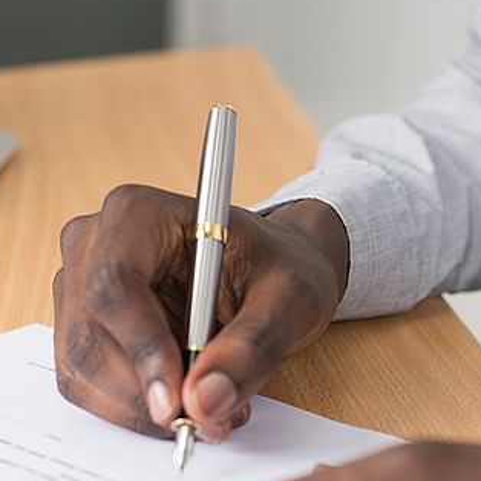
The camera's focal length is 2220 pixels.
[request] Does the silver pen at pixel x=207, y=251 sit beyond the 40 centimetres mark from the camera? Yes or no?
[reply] Yes.
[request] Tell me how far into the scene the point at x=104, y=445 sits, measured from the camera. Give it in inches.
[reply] 27.9 inches.
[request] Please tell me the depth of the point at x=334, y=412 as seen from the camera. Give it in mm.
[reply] 759 millimetres.
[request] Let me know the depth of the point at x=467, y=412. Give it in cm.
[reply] 76.6 centimetres.
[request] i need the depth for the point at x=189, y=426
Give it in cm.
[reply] 69.9 centimetres.
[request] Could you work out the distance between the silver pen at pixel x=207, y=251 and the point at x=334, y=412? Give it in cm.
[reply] 7.2 centimetres.
